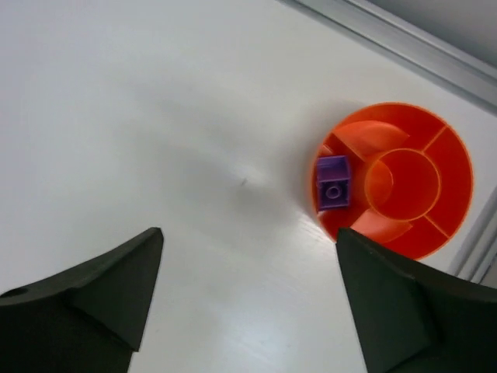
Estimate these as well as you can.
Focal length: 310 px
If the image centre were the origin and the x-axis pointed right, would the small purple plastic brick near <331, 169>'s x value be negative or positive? Positive.
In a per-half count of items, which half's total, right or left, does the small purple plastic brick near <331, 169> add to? Right.
